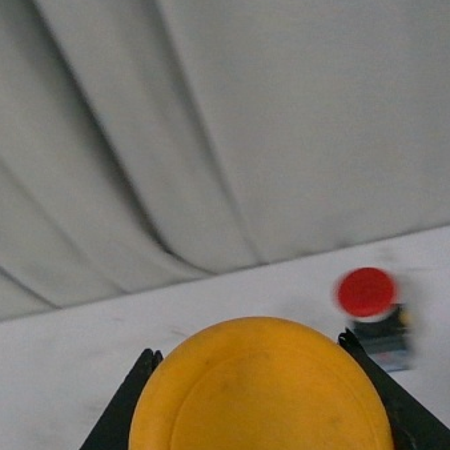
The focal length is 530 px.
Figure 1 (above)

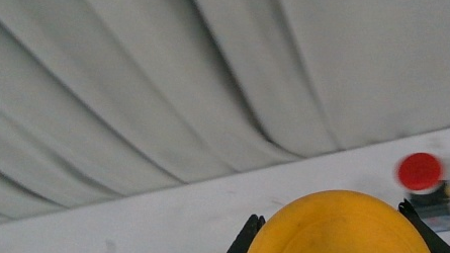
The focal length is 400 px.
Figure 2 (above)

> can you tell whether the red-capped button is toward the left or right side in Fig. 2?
Right.
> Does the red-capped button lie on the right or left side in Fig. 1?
Right.
